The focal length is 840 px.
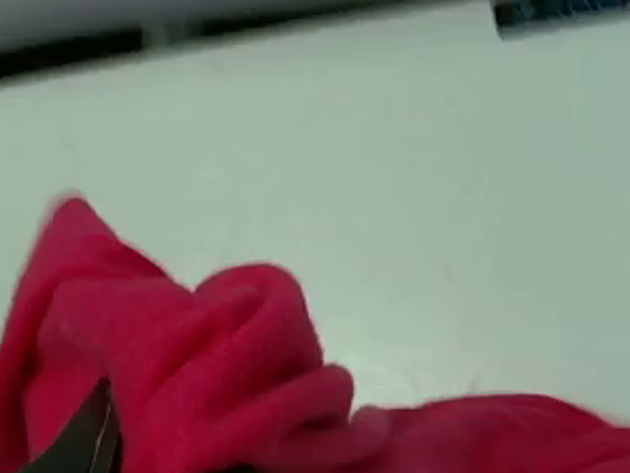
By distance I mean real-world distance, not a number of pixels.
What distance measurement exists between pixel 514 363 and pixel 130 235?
0.288 m

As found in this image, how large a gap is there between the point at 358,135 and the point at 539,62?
0.137 meters

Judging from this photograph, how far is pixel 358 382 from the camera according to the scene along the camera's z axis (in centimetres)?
56.5

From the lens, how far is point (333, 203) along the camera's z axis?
0.615m

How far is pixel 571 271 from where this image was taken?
57.7 cm

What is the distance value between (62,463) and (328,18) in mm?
628

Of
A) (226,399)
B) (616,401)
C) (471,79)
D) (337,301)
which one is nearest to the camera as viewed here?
(226,399)

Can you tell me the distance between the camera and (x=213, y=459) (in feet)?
0.323

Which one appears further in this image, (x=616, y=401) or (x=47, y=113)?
(x=47, y=113)

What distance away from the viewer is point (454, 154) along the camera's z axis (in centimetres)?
61.8

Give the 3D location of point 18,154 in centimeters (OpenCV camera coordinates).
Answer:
(-24.4, -6.8, 66.7)

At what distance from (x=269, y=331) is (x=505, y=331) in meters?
0.469

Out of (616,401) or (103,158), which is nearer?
(616,401)

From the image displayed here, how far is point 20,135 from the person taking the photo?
673 millimetres

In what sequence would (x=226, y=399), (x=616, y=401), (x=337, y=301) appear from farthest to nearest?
(x=337, y=301) → (x=616, y=401) → (x=226, y=399)

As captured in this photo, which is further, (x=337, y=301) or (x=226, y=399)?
(x=337, y=301)

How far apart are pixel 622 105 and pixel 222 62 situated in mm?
293

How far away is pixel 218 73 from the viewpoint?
2.193 ft

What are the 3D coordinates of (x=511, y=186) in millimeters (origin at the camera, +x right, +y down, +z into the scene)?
(133, -33, 604)

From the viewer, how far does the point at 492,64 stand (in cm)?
64.0

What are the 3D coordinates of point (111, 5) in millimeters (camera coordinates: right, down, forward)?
(-162, -184, 665)

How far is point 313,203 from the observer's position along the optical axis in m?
0.617

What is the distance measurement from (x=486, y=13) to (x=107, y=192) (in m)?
0.315
